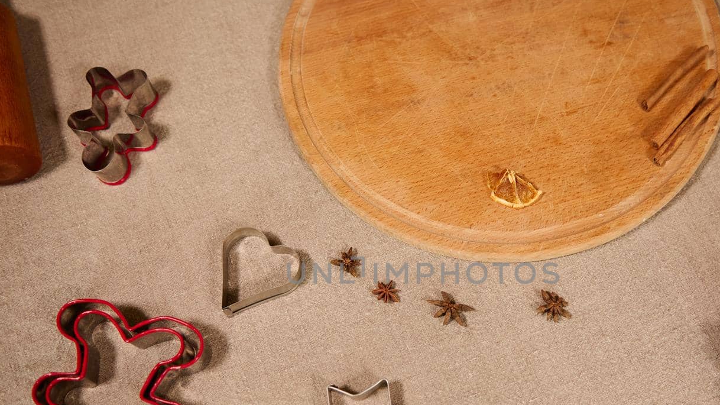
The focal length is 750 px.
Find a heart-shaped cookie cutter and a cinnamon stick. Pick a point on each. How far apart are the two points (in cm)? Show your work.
Heart-shaped cookie cutter: at (268, 291), depth ≈ 54.8 cm
Cinnamon stick: at (685, 107), depth ≈ 57.3 cm
Difference across the image ≈ 34.6 cm
Depth difference = 57.3 - 54.8 = 2.5 cm
Distance = √(difference across the image² + depth difference²) = √(34.6² + 2.5²) = 34.7 cm
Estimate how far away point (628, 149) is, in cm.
57.3
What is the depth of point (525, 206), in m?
0.555
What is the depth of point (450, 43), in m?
0.613
